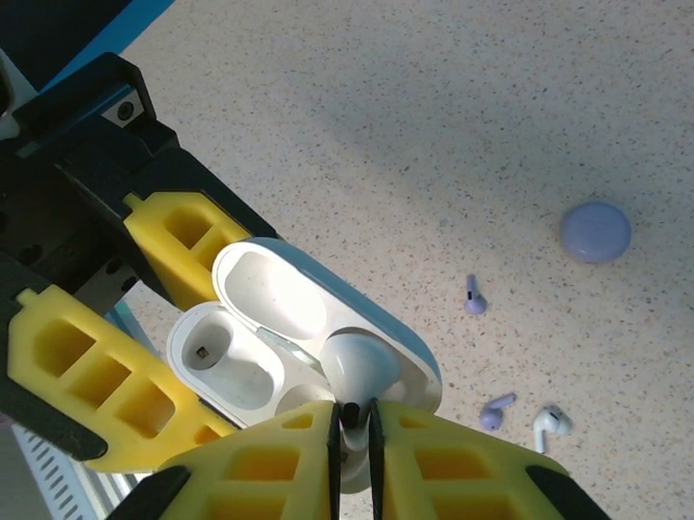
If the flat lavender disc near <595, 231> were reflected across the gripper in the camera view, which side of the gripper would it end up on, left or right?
left
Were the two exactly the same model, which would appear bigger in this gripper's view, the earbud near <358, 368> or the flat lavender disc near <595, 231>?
the earbud
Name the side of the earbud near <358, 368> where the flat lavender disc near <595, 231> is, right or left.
right
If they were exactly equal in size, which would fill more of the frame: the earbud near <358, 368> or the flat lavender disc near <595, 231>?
the earbud
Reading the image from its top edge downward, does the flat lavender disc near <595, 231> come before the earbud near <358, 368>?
yes
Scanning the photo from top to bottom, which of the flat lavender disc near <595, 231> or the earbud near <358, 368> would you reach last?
the earbud
